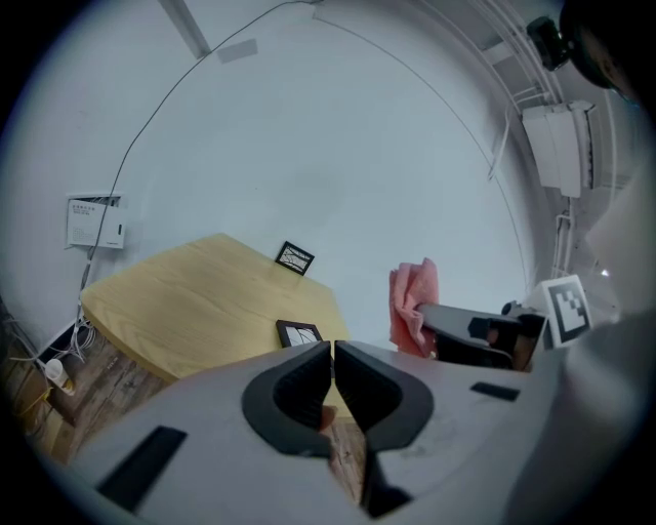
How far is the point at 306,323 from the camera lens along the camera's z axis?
1.339 ft

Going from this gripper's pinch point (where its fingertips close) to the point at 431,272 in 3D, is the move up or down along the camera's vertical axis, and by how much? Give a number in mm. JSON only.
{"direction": "up", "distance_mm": 42}

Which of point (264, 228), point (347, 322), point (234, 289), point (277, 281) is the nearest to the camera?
point (234, 289)

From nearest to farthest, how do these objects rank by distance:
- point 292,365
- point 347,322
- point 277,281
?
point 292,365, point 277,281, point 347,322

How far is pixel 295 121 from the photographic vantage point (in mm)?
517

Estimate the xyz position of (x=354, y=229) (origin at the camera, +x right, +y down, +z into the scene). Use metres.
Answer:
(0.118, -0.157, 0.702)

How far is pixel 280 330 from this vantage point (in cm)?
31.2

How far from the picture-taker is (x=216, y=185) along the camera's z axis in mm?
536

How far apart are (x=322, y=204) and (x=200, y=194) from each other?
0.548 meters

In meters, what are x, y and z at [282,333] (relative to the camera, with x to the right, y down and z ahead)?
(-0.098, 0.151, 0.306)

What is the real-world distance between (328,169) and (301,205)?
19.5 cm

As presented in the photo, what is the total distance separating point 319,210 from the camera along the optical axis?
2.139 feet

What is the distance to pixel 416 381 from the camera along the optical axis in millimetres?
52

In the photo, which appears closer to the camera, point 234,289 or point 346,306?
point 234,289

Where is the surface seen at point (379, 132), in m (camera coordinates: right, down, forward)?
(0.241, -0.616, 0.585)

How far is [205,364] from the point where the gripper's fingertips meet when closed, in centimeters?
21.0

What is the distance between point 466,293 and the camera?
102.3 centimetres

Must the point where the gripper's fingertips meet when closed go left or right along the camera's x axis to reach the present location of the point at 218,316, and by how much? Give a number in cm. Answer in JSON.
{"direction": "left", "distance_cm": 21.9}

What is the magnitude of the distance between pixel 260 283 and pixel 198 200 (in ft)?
1.657

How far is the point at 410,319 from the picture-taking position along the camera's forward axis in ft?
0.462

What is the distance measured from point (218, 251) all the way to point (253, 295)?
226 millimetres

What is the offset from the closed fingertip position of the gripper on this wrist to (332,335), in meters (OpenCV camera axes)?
(0.004, 0.157, 0.312)

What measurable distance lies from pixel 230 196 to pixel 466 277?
159.2 cm

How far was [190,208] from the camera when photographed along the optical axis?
535 millimetres

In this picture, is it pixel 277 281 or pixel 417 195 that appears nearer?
pixel 277 281

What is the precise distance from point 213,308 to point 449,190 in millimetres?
1174
